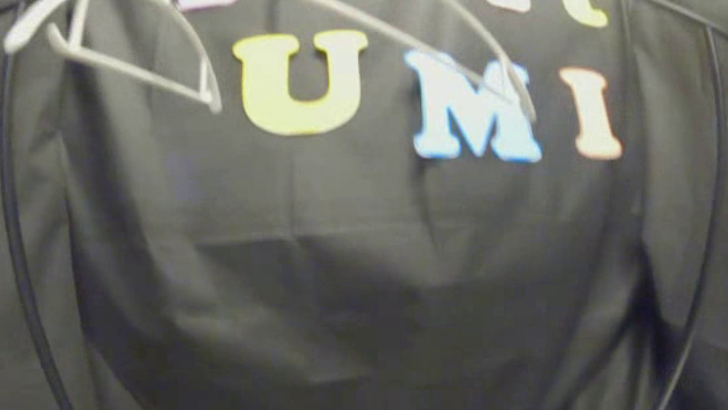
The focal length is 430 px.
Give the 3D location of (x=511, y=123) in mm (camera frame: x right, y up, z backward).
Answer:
(381, 253, -1037)

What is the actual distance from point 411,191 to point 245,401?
0.677m

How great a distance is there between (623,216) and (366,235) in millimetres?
814

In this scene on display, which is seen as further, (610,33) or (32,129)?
(610,33)

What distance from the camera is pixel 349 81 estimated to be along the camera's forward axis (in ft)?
3.323

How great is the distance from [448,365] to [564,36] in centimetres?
114.7

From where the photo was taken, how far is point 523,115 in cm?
105.7

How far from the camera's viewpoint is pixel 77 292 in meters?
0.830

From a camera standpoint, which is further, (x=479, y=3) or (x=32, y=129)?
(x=479, y=3)

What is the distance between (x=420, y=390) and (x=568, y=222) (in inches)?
24.43

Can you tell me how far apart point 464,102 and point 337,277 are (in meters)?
0.578

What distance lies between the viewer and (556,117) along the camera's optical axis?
1083 mm

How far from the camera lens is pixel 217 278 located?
0.864 metres

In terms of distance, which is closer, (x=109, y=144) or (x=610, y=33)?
(x=109, y=144)

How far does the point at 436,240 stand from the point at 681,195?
0.762 m

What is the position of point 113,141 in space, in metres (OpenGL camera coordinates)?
(-0.569, 0.193, -0.848)

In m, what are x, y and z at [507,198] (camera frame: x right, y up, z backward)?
(0.339, 0.027, -0.961)

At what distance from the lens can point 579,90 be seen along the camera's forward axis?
107.9 centimetres

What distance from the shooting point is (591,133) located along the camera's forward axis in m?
1.088

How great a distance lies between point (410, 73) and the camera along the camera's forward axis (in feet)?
3.411

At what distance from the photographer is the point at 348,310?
88.5 cm
